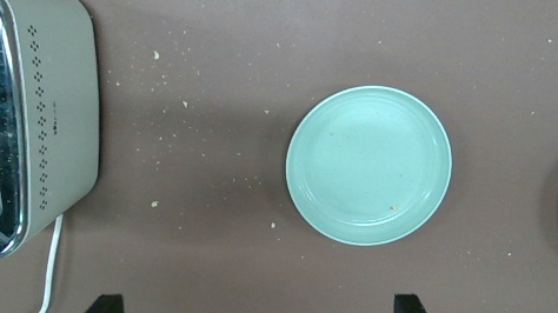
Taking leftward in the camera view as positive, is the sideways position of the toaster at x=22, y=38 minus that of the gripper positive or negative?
positive
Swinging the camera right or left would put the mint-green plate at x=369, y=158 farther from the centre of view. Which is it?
left
